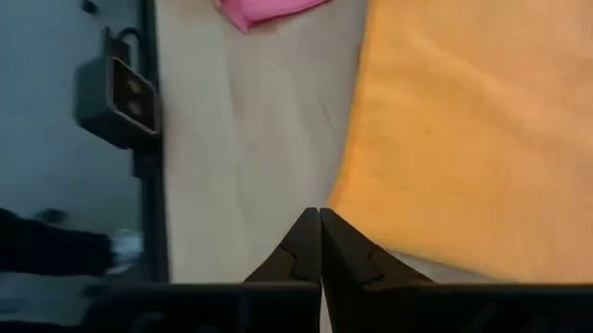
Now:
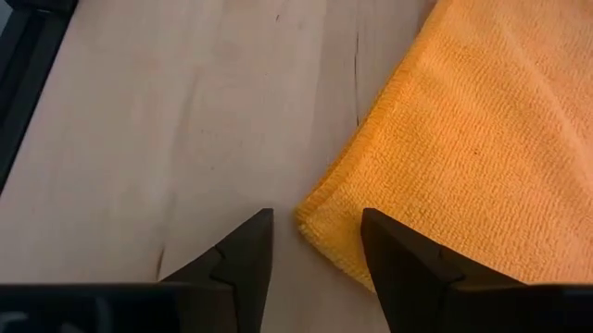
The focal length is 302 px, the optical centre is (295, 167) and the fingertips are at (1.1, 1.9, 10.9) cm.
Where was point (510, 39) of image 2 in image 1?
[422, 44]
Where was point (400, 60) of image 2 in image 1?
[352, 98]
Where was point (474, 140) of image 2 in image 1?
[424, 123]
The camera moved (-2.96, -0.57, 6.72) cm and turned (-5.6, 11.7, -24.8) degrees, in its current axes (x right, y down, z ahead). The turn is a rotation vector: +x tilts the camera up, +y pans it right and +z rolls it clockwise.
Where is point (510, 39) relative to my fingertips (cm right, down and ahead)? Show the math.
Match in image 1: (422, 44)
Lens distortion: small
Corrected for the turn = (422, 44) rotated by (5.6, -11.7, 24.8) degrees = (402, 70)
Disparity in x = 402 - 510 = -108 px
Pixels from centre = 402 - 295 = 107 px
Depth = (focal length * move right - pixels from centre * move ahead) / disparity = (302 * (-2.96) - 107 * 6.72) / (-108) = (-893.92 - 719.04) / (-108) = -1612.96 / (-108) = 14.9 cm
Right of the camera: about 10.8 cm
Down from the camera: about -6.5 cm
Offset = (right, down, depth) - fingertips = (10.8, -6.5, 14.9) - (1.1, 1.9, 10.9) = (9.7, -8.4, 4.0) cm
Between the fingers? no
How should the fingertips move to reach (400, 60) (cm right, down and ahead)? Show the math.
Match in image 1: (352, 98)
Lens distortion: small
Corrected for the turn = (352, 98) rotated by (5.6, -11.7, 24.8) degrees = (322, 87)
Disparity in x = 322 - 400 = -78 px
Pixels from centre = 322 - 295 = 27 px
Depth = (focal length * move right - pixels from centre * move ahead) / disparity = (302 * (-2.96) - 27 * 6.72) / (-78) = (-893.92 - 181.44) / (-78) = -1075.36 / (-78) = 13.8 cm
Right of the camera: about 4.9 cm
Down from the camera: about -5.0 cm
Offset = (right, down, depth) - fingertips = (4.9, -5.0, 13.8) - (1.1, 1.9, 10.9) = (3.8, -6.9, 2.9) cm
Between the fingers? no
